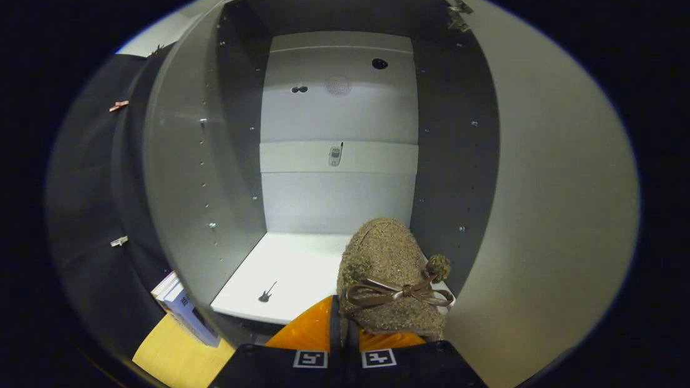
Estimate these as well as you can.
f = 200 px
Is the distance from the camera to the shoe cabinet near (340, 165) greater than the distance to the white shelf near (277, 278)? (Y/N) Y
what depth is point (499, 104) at I'd say 15.1cm.
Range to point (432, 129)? About 34.1cm.
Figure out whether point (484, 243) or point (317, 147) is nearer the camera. It looks like point (484, 243) is nearer.
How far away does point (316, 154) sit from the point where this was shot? I'd say 42.5cm.
